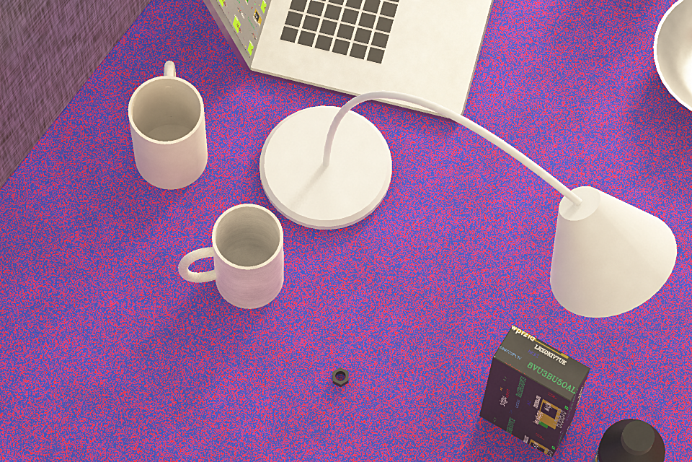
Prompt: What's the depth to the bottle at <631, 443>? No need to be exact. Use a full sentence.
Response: The camera's distance to the bottle at <631, 443> comes out to 2.2m.

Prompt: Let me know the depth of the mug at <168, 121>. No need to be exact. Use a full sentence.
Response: Looking through the camera, the mug at <168, 121> is about 2.5m away.

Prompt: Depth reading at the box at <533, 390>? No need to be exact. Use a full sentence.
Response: The distance from the camera to the box at <533, 390> is 2.2m.

